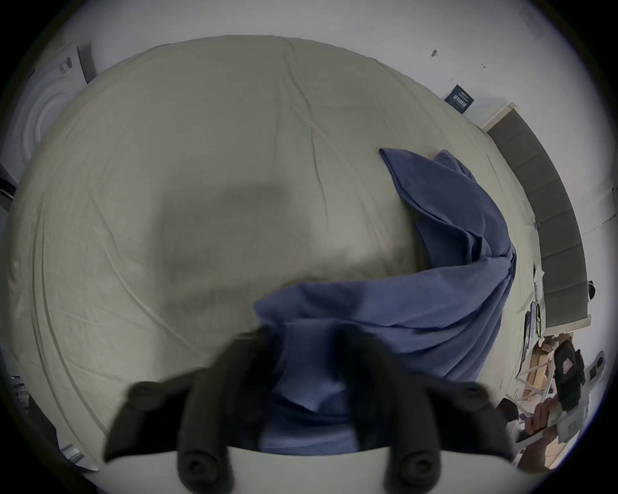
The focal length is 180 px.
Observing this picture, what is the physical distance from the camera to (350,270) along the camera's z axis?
0.14 metres

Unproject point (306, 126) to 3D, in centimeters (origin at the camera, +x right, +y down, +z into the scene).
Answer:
(-0.3, -13.2, 17.1)

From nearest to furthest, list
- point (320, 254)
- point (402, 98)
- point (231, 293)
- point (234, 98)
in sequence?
point (231, 293)
point (320, 254)
point (234, 98)
point (402, 98)

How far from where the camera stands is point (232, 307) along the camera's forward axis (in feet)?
0.36

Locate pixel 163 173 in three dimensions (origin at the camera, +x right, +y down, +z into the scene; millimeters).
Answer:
(-129, -66, 119)

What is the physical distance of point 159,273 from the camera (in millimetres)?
101

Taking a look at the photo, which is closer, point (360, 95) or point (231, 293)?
point (231, 293)

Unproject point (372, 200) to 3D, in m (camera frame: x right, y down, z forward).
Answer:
(0.060, -0.045, 0.163)

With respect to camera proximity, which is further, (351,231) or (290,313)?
(351,231)

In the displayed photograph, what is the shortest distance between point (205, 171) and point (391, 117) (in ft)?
0.94

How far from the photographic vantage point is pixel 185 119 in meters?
0.14

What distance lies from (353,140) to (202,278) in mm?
201

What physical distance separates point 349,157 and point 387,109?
18.9 centimetres

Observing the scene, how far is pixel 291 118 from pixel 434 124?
35.9cm

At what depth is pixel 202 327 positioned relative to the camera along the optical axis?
0.332 feet

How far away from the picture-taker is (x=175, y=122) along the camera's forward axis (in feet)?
0.44

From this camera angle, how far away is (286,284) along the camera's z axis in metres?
0.12

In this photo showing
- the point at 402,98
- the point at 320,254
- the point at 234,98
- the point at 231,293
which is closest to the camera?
the point at 231,293

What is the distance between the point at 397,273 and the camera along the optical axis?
149mm

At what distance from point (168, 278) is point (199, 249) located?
0.105ft

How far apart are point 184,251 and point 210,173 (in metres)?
0.07

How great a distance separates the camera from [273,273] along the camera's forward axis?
4.85 inches

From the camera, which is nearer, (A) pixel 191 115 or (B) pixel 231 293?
(B) pixel 231 293
